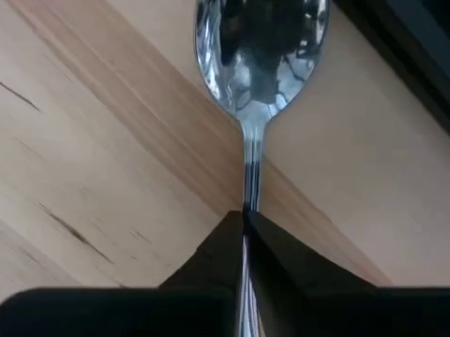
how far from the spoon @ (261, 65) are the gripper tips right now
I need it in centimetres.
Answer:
That's about 5.4 cm.
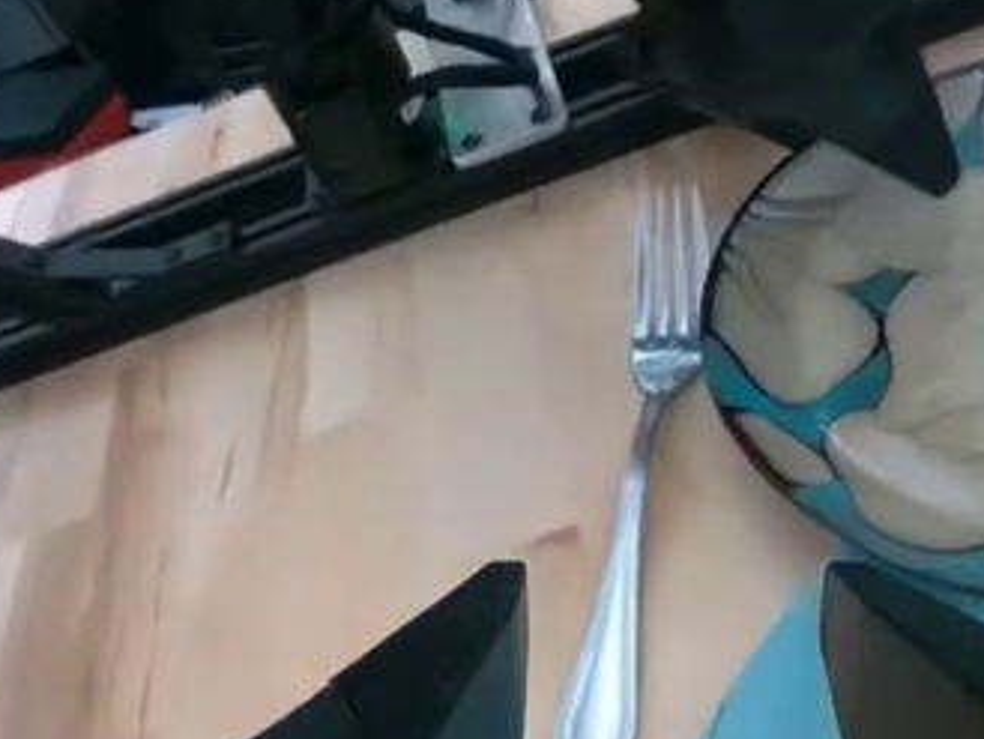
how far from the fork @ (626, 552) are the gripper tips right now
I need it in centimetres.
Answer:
That's about 16.8 cm.
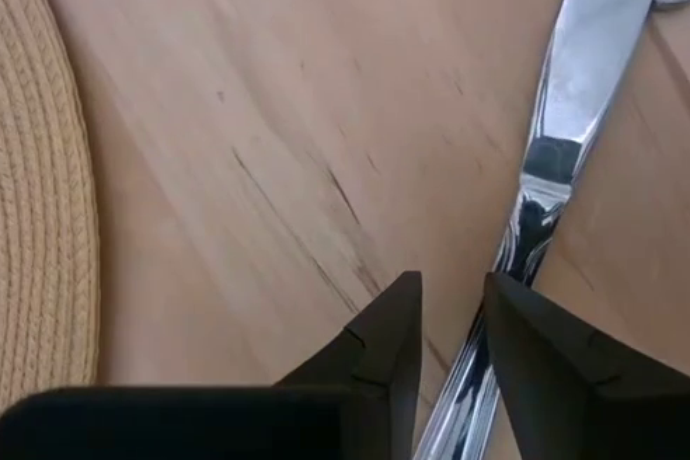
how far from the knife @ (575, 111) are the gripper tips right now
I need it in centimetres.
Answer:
That's about 5.2 cm.
